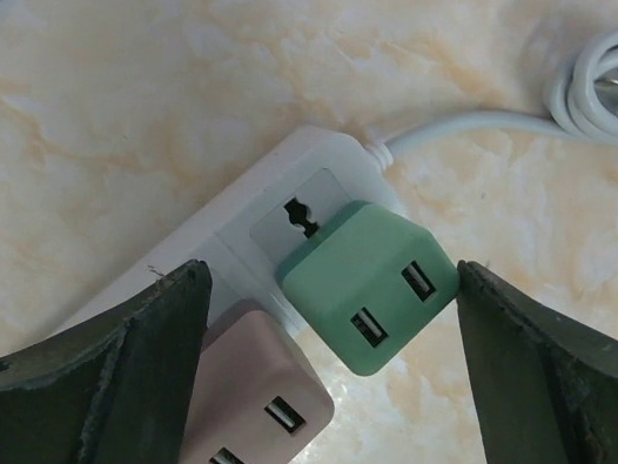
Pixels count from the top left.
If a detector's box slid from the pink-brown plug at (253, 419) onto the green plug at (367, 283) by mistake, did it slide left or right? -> right
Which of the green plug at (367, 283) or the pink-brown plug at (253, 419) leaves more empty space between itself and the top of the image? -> the pink-brown plug
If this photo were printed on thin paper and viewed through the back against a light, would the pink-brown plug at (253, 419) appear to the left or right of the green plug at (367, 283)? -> right
